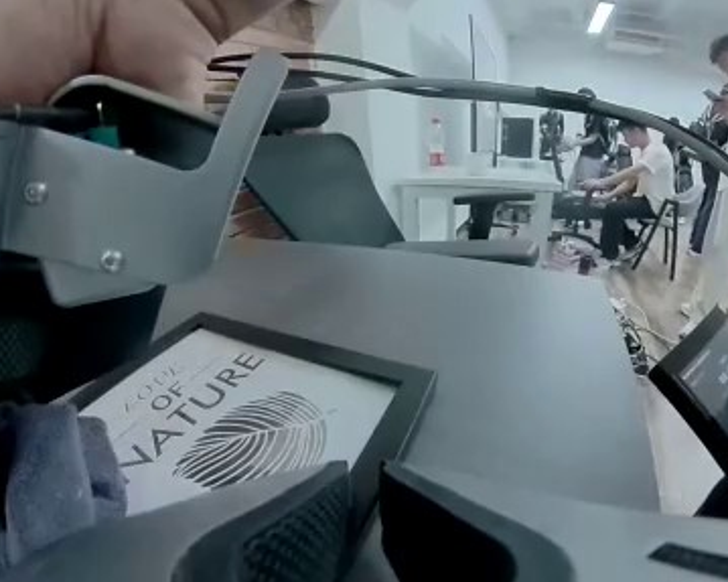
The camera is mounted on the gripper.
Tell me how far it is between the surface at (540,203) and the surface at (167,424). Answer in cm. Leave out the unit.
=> 108.6
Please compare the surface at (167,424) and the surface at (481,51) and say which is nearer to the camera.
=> surface at (167,424)
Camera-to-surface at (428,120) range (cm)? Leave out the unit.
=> 139.6
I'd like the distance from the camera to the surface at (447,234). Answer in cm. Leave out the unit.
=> 184.7
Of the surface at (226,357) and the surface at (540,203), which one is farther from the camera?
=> surface at (540,203)
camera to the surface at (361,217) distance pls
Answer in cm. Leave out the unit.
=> 88.6
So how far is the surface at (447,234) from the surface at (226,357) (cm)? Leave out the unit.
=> 180.4
